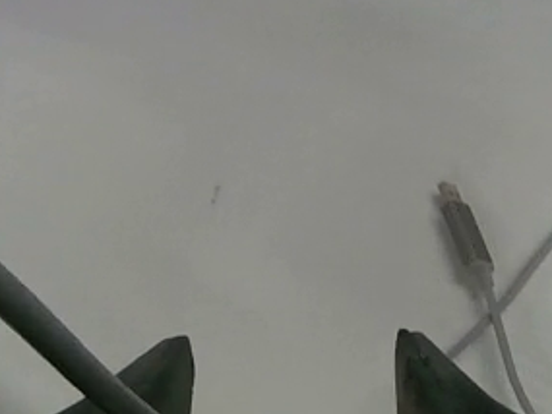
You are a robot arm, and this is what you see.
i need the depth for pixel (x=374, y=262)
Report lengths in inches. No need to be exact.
Approx. 15 in.
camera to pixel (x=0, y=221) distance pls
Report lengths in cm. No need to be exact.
Approx. 45 cm.
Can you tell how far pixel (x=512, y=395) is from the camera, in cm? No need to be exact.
Approx. 33 cm.
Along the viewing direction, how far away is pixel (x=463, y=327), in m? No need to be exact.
Approx. 0.35 m.
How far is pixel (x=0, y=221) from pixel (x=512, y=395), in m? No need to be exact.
Approx. 0.30 m.
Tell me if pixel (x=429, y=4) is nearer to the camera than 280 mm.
No.
